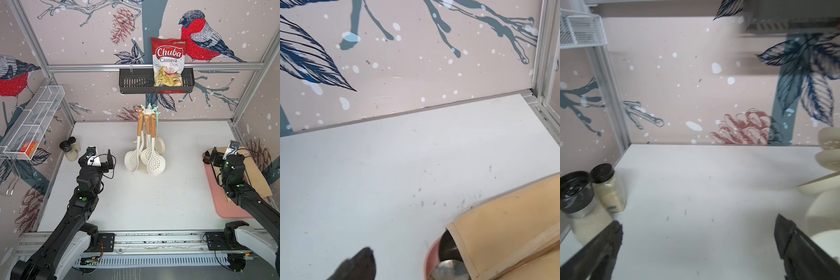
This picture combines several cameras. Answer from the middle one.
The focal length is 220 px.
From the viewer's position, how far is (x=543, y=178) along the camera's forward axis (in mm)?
322

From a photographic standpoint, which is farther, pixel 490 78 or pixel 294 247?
pixel 490 78

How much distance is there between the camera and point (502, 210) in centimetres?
27.6

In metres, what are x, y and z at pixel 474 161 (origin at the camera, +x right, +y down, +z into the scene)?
(0.095, 0.035, 0.380)

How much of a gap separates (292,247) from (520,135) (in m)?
0.371

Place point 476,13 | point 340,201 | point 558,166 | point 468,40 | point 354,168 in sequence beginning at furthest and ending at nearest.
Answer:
point 468,40 > point 476,13 > point 354,168 > point 340,201 > point 558,166

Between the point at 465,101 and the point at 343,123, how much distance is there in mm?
279

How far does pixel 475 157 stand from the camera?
38.5cm

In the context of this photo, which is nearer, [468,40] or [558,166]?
[558,166]

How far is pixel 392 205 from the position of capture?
1.163 feet

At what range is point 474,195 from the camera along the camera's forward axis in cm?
33.3

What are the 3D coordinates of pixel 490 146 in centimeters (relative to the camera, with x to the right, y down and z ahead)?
(12.9, 1.1, 39.6)

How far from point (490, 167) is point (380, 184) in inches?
7.00

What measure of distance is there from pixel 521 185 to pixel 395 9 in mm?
385

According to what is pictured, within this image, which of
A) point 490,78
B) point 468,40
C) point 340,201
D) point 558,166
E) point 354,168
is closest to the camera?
point 558,166

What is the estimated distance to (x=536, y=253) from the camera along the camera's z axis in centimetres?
24.5

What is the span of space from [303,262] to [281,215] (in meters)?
0.090

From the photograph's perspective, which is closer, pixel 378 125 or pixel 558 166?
pixel 558 166

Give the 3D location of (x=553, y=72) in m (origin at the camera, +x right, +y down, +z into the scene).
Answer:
(0.314, -0.150, 0.468)

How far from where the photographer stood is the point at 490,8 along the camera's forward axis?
1.475 ft

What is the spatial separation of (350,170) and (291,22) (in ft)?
0.877

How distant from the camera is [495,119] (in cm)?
44.8

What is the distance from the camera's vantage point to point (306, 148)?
48.9 centimetres
